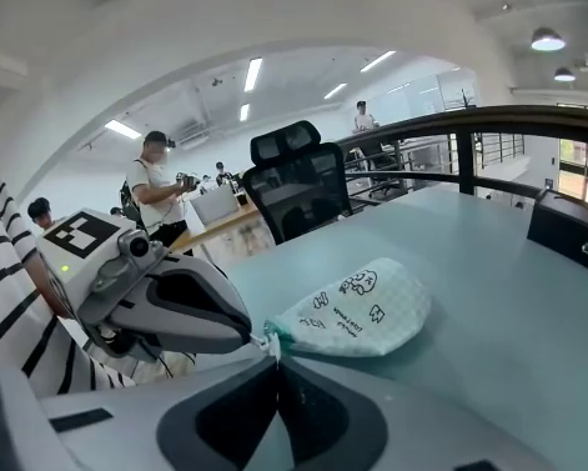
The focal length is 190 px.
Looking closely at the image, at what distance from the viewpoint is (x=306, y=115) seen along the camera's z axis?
5.213m

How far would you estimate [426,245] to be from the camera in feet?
1.113

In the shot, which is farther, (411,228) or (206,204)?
(206,204)

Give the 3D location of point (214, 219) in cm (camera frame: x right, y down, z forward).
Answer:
(-66.4, -14.7, 150.8)

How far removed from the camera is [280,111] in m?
5.016

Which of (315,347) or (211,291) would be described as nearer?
(211,291)

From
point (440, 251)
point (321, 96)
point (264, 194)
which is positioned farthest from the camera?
point (321, 96)

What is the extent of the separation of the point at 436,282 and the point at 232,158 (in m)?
5.783

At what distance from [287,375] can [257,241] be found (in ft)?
10.312

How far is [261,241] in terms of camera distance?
3.105m

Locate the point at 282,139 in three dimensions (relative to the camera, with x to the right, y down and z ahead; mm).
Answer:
(-50, -485, 919)

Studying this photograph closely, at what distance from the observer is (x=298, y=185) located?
0.957 metres

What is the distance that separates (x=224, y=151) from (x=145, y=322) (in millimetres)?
5883

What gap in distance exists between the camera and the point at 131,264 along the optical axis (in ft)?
0.411

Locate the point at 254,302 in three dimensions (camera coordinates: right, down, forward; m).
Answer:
(-0.073, 0.125, 0.329)

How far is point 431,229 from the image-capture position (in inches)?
15.25

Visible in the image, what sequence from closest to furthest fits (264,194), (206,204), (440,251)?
1. (440,251)
2. (264,194)
3. (206,204)

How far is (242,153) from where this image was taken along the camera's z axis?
17.083ft

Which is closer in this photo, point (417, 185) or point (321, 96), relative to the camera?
point (417, 185)

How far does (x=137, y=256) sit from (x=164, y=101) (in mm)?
5206

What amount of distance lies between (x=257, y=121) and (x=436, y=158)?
444.6 centimetres

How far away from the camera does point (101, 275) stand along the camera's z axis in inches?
4.10

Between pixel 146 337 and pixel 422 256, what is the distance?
40.1cm
